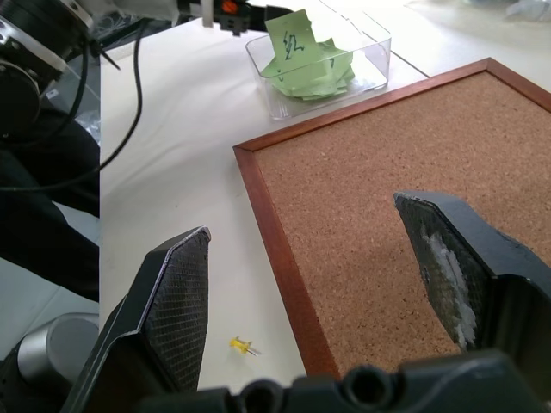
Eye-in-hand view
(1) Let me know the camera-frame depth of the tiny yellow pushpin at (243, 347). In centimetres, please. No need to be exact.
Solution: roughly 23 cm
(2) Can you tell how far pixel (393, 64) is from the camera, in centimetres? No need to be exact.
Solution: roughly 42 cm
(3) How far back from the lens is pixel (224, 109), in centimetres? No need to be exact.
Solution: roughly 42 cm
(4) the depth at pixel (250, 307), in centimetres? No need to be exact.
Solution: roughly 24 cm
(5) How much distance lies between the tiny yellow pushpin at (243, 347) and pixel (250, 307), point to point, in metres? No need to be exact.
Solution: roughly 0.03 m
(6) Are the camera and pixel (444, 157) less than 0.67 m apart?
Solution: yes
